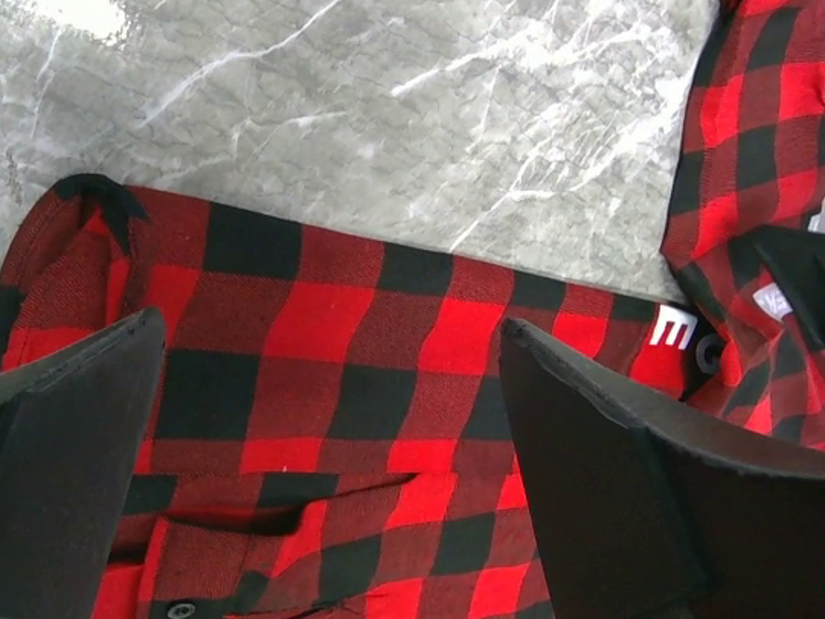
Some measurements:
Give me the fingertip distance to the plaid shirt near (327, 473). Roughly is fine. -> about 6 inches
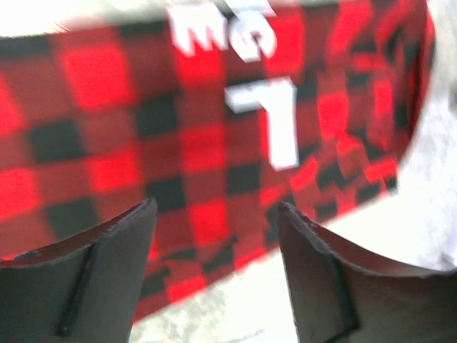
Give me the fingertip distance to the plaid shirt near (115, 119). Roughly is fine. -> about 4 inches
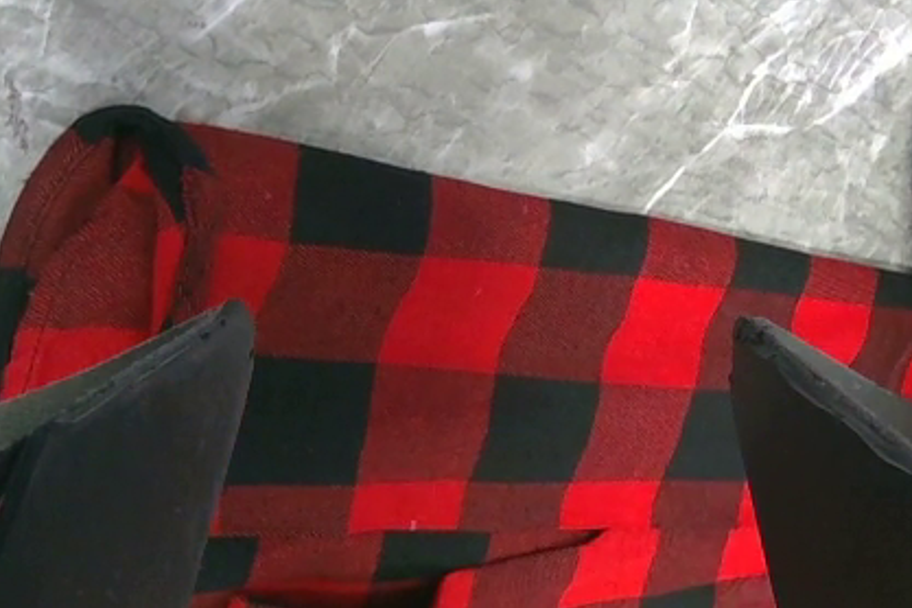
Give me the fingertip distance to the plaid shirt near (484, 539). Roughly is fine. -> about 6 inches
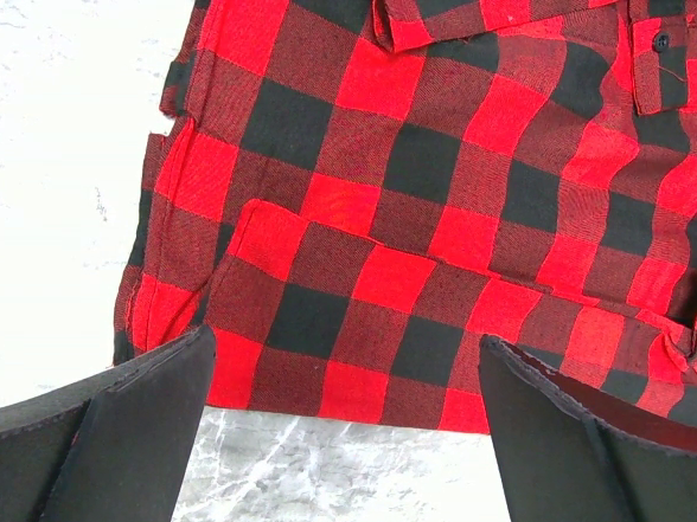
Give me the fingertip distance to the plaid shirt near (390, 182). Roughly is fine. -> about 5 inches
